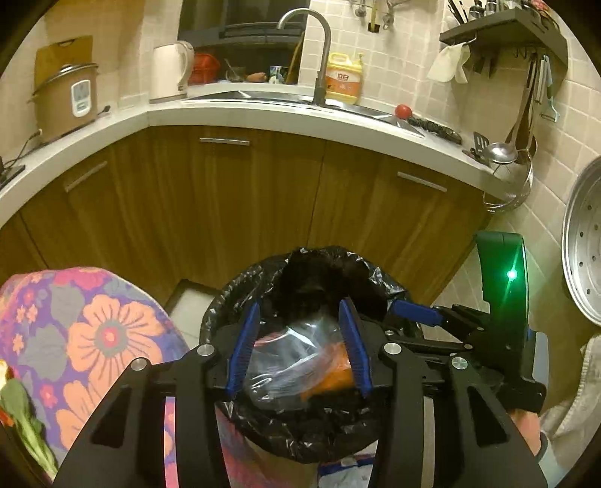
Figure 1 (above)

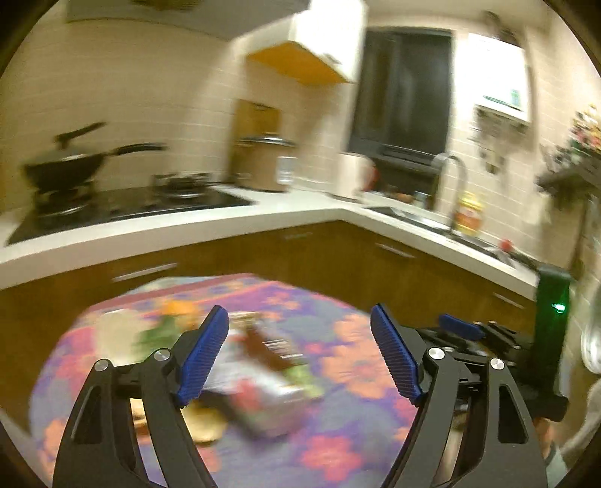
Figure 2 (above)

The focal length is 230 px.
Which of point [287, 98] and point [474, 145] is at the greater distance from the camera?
Point [287, 98]

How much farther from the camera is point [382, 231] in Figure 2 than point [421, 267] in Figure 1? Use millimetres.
162 millimetres

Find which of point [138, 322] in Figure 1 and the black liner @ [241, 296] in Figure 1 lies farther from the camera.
The black liner @ [241, 296] in Figure 1

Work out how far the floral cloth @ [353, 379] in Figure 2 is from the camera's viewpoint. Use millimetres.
Roughly 284 millimetres

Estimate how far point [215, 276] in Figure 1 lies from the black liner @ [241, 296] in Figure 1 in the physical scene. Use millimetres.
Roughly 657 millimetres

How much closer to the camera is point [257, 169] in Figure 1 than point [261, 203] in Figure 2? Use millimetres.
173 millimetres

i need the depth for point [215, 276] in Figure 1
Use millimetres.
Roughly 891 millimetres

